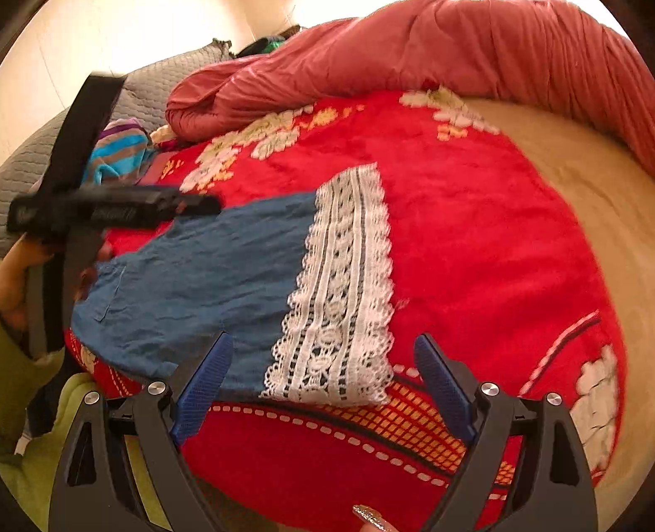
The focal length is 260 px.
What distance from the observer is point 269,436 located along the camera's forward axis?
0.404 ft

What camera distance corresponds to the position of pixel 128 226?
0.116 metres

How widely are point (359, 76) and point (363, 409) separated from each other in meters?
0.630

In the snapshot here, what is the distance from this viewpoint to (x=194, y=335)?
179 mm

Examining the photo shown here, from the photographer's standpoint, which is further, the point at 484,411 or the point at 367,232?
the point at 367,232

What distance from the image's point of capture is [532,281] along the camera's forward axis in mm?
126

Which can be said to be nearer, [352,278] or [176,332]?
[352,278]

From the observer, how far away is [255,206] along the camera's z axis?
0.287 m

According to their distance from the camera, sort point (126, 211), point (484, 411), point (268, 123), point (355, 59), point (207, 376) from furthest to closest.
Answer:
1. point (268, 123)
2. point (355, 59)
3. point (126, 211)
4. point (207, 376)
5. point (484, 411)

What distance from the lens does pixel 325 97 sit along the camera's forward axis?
54.0 cm

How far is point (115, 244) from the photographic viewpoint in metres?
0.455

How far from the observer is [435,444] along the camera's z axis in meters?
0.094

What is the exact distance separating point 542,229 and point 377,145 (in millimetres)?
241

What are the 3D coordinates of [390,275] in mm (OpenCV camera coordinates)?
(42, 6, 168)

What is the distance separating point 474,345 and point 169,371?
0.217 metres

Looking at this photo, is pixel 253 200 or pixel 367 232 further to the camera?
pixel 253 200

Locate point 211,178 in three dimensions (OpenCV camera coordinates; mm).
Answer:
(-226, -173, 446)

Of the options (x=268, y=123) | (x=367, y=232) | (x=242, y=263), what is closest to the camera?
(x=367, y=232)

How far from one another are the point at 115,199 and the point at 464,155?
319 millimetres

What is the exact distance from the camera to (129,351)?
0.195 m

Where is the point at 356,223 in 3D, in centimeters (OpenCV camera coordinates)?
(2.2, -3.3, 19.5)

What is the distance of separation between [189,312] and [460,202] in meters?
0.256

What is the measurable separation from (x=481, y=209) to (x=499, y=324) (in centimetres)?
10.2
